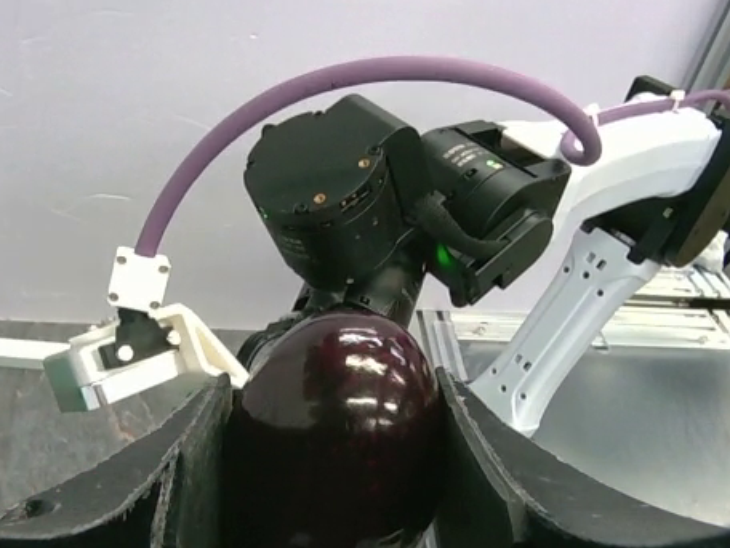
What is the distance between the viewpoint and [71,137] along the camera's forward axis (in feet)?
2.27

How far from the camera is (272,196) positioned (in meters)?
0.24

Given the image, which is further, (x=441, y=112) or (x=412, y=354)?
(x=441, y=112)

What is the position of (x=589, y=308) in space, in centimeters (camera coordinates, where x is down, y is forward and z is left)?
(2.8, 51.6, -18.3)

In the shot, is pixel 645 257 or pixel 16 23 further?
pixel 16 23

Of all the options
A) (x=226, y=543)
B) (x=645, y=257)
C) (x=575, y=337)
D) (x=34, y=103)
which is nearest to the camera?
(x=226, y=543)

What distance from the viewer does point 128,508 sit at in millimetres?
70

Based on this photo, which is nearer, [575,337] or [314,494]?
[314,494]

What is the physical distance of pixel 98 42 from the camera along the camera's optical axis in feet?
2.08

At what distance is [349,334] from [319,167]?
131mm

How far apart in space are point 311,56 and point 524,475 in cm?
63.8

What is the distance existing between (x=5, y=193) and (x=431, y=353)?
1.843ft

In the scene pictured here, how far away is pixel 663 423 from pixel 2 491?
771 mm

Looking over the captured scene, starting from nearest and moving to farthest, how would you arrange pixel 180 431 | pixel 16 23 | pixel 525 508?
pixel 525 508
pixel 180 431
pixel 16 23

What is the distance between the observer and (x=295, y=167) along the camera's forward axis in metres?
0.25

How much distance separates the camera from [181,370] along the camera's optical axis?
0.23 meters

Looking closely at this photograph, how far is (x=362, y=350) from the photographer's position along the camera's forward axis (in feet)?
0.40

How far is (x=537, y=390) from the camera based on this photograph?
54.1 centimetres

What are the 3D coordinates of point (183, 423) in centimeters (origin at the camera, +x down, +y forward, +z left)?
(2.6, 10.8, 3.2)

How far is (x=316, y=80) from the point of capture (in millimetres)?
233

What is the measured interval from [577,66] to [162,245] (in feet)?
1.73

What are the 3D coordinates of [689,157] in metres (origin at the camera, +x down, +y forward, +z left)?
(-0.077, 0.429, -0.216)

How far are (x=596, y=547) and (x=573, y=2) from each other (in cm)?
70.7
